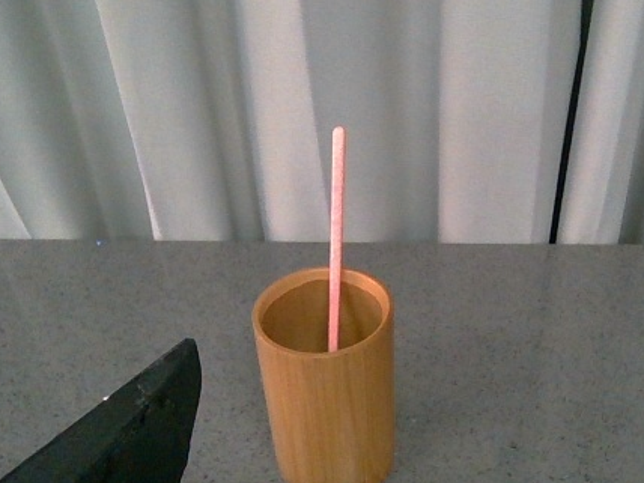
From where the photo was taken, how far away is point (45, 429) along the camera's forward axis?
46.6cm

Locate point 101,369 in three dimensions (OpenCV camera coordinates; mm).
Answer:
(-180, 105, 516)

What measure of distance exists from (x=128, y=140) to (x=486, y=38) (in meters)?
0.372

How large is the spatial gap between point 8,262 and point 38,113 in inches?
6.36

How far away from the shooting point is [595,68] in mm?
523

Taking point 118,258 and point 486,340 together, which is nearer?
point 486,340

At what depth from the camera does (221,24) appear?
1.921 ft

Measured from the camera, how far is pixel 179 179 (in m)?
0.642

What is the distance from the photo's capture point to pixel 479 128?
0.565 m

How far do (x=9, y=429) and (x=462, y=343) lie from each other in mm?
355

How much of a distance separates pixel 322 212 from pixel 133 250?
20.9 cm

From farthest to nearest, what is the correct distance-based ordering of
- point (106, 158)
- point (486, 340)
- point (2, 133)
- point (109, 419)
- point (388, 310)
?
point (106, 158), point (2, 133), point (486, 340), point (388, 310), point (109, 419)

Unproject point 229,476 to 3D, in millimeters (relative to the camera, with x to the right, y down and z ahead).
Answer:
(-61, 157, 414)

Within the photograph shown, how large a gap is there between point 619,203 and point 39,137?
0.607 metres

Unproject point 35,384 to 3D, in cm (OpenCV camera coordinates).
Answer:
(-22.8, 11.4, 50.8)

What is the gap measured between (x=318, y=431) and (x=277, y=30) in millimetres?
351

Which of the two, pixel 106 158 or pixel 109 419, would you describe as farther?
pixel 106 158

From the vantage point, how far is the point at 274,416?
1.198ft

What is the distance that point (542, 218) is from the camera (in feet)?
2.032

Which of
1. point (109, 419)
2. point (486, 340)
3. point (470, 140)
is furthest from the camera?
point (470, 140)

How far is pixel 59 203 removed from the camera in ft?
2.271

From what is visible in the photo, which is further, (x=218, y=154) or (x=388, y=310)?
(x=218, y=154)

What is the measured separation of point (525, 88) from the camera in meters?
0.532
